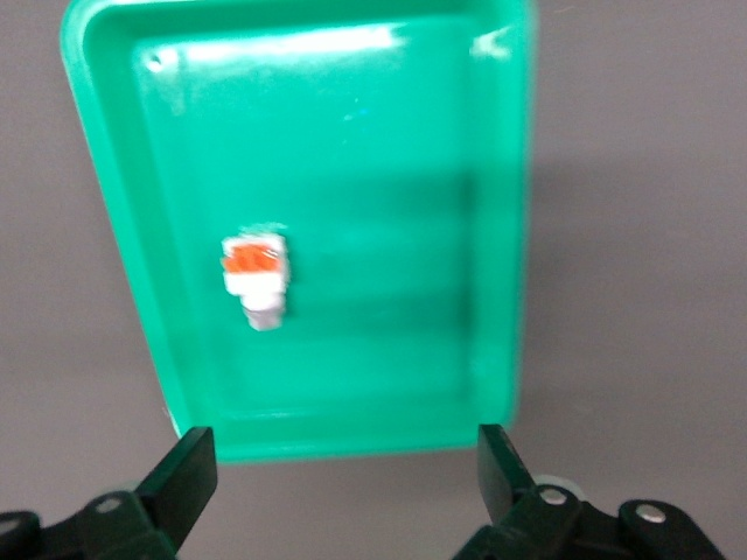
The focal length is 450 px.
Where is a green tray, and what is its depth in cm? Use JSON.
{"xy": [362, 127], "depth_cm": 29.2}
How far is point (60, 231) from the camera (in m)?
0.314
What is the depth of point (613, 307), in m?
0.346
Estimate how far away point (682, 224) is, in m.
0.321
